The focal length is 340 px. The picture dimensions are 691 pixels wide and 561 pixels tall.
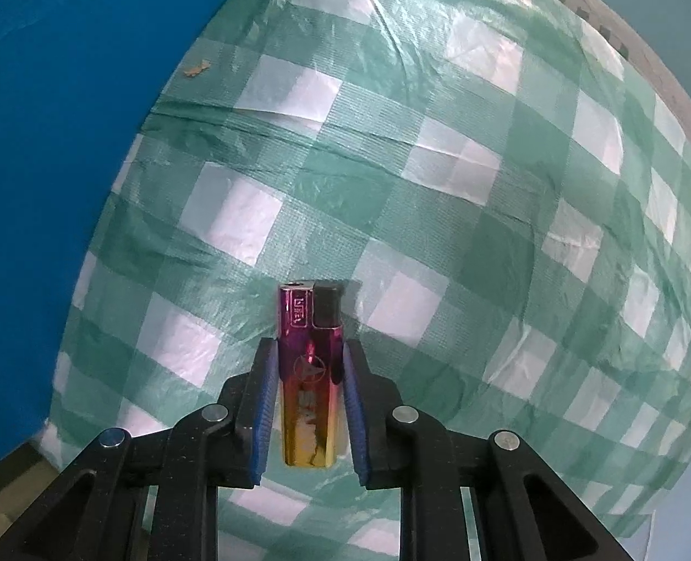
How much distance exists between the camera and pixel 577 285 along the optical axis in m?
0.129

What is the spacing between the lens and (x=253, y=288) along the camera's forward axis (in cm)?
12.6

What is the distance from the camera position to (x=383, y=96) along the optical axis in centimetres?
11.6

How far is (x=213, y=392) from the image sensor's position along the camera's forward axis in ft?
0.434

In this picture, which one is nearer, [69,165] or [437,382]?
[69,165]

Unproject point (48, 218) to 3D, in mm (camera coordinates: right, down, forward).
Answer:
(-106, -21, 85)

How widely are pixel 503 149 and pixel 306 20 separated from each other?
3.83 inches

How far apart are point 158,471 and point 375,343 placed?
90 millimetres

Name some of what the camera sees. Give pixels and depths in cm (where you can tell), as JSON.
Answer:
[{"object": "cardboard box", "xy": [21, 157]}, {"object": "green checked tablecloth", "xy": [434, 184], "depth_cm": 12.2}, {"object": "purple-to-gold lighter", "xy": [310, 366], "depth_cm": 11.6}]

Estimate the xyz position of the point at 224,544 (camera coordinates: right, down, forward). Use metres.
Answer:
(-0.066, 0.159, 0.147)

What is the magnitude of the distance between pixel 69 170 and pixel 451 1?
173 mm

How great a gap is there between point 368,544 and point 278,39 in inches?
9.92

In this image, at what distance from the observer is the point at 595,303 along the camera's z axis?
0.131 metres

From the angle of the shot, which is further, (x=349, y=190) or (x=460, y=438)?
(x=349, y=190)

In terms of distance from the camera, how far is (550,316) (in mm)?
131

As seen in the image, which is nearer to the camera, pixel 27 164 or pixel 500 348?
pixel 27 164

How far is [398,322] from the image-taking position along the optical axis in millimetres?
130

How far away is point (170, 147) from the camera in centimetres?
11.6
